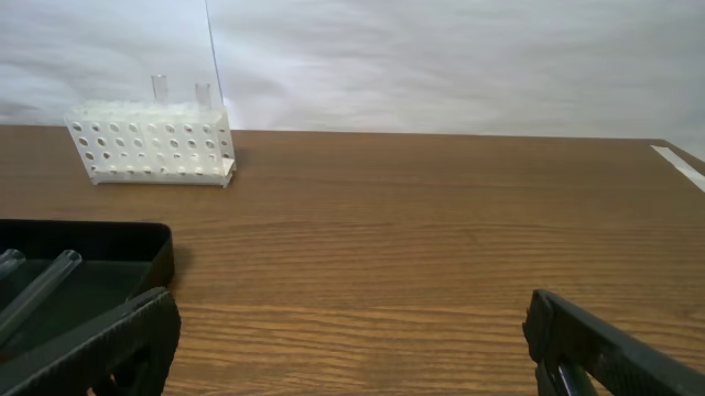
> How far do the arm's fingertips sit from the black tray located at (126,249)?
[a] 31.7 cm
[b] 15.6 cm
[a] 31.7 cm
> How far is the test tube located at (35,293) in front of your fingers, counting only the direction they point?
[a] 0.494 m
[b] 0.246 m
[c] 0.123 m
[c] 0.123 m
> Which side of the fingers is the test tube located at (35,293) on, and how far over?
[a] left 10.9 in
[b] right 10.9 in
[a] left 10.9 in
